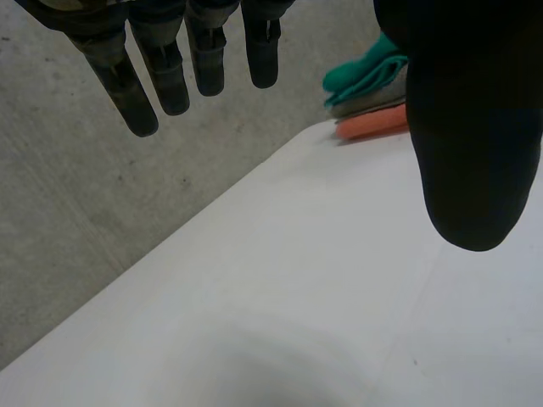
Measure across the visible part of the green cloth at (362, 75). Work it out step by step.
Actual span ≈ 6.3 cm
Edge pixels: (352, 61), (373, 90)
Apparent span = sqrt((373 - 352)^2 + (90 - 61)^2) = 36 px
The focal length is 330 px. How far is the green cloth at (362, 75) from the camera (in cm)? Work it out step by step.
Distance from the camera = focal length * actual span / apparent span = 330 * 6.3 / 36 = 57.8 cm
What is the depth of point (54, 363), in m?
0.452
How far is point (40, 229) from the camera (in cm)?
55.2
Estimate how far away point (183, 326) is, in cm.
38.6
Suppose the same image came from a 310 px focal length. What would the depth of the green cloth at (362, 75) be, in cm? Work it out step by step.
Distance from the camera = focal length * actual span / apparent span = 310 * 6.3 / 36 = 54.2 cm
